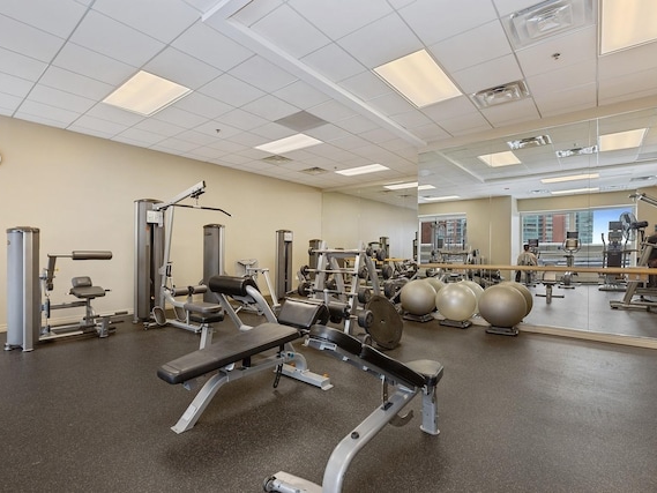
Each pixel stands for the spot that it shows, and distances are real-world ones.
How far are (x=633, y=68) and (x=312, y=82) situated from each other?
291 centimetres

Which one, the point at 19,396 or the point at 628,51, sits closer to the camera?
the point at 19,396

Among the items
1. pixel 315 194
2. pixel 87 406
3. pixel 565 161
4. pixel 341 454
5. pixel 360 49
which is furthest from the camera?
pixel 315 194

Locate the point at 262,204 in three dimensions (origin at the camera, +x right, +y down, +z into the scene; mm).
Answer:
(-1432, -899, 7283)

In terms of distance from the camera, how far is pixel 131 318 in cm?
493

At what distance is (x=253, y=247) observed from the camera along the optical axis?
707 cm

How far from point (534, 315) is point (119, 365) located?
541cm

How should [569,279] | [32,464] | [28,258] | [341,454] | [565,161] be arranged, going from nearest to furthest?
[341,454] < [32,464] < [28,258] < [565,161] < [569,279]

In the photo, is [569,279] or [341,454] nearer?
[341,454]

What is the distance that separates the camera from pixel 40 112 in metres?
3.93

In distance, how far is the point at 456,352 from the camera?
11.6 ft

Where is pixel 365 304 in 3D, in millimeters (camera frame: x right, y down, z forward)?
(417, 661, 3917)

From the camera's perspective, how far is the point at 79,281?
156 inches

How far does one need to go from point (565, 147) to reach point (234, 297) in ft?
15.5

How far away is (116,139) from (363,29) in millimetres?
4101

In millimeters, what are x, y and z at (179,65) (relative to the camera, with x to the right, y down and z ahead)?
(-1338, -1624, 2991)

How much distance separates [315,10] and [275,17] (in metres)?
0.30

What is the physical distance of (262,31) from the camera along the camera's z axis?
8.53 ft

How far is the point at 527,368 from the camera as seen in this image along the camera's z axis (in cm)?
309

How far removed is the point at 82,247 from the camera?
4671mm

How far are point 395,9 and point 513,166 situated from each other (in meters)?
4.06

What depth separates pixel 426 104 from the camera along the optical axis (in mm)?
3901

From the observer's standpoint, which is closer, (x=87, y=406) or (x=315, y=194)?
(x=87, y=406)
